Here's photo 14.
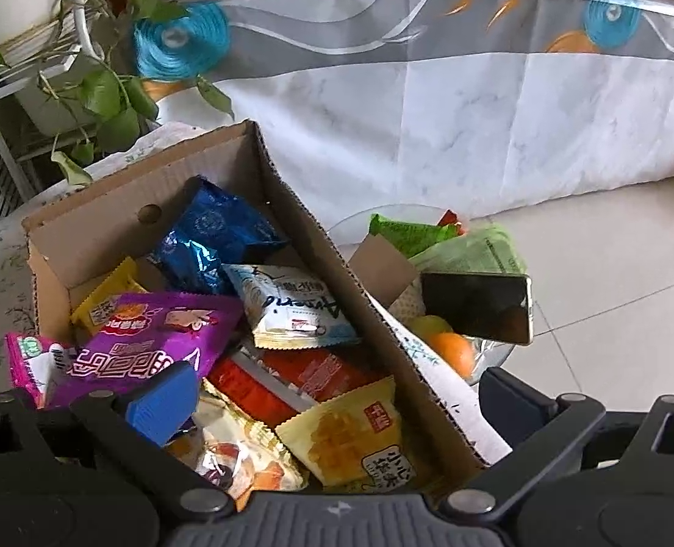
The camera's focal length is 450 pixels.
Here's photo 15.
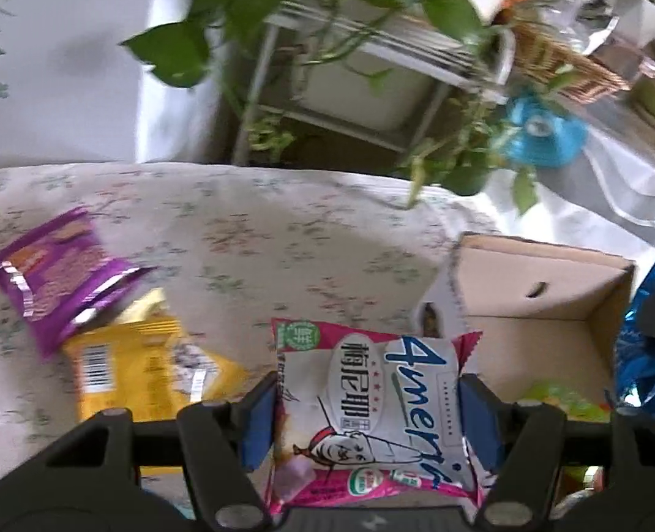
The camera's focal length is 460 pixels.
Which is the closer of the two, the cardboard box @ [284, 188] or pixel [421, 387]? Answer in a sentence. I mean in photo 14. Of the cardboard box @ [284, 188] and pixel [421, 387], nearest the camera position is pixel [421, 387].
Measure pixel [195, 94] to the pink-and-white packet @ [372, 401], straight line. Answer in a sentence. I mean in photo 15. The actual distance between pixel [195, 94] and the pink-and-white packet @ [372, 401] is close to 452 mm.
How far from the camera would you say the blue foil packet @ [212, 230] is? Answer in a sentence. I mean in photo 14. The camera sees the blue foil packet @ [212, 230] at a depth of 279 mm.
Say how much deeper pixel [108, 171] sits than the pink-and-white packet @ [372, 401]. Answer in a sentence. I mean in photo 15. The depth of pixel [108, 171] exceeds that of the pink-and-white packet @ [372, 401] by 243 mm.
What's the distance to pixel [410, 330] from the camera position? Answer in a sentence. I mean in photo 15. In camera coordinates, pixel [410, 330] has a depth of 336 mm.
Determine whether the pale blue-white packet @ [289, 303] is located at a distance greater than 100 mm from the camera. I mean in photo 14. Yes.
